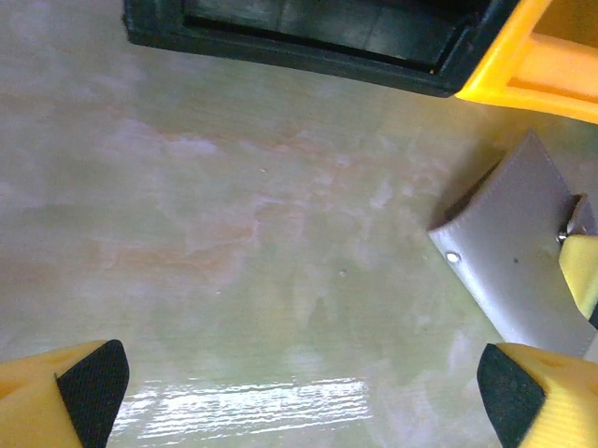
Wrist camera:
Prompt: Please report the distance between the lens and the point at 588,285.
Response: 171 mm

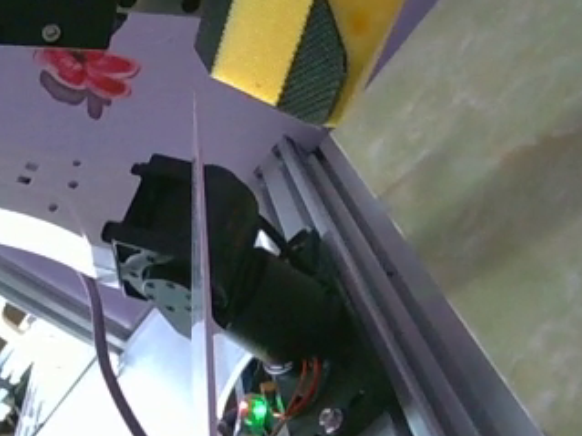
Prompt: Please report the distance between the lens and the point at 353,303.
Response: 459 mm

